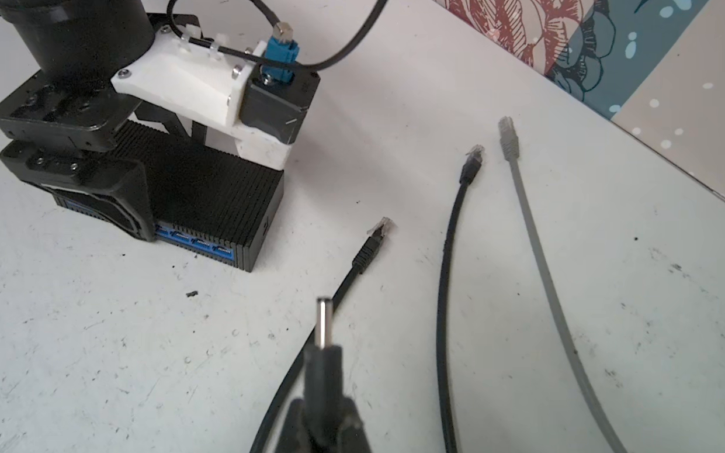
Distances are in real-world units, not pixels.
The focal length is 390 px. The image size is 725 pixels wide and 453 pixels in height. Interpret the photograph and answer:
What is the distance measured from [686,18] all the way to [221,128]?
0.458m

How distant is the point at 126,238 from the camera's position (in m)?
0.248

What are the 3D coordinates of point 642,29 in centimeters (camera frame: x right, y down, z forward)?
(28.6, -19.3, 42.4)

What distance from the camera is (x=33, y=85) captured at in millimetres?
180

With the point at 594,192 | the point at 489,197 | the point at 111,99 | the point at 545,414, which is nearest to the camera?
the point at 111,99

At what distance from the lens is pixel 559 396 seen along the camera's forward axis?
264 millimetres

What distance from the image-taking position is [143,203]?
21.3 centimetres

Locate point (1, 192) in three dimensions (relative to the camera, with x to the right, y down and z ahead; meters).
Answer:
(-0.248, -0.022, 0.244)

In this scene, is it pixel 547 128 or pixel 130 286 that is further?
pixel 547 128

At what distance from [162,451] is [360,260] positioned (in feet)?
0.487

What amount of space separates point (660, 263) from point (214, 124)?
0.354 meters

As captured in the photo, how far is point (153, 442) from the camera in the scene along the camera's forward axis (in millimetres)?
198

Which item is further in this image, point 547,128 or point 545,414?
point 547,128

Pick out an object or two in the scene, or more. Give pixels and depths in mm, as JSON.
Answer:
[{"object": "ribbed matte-black switch box", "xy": [212, 190], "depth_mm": 250}, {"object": "small black metal-tipped plug", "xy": [322, 351], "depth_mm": 84}]

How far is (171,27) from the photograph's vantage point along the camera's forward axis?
0.659ft

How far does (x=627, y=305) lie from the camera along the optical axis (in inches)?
12.34

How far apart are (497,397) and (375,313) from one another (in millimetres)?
84

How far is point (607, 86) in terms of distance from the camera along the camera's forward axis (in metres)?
0.467
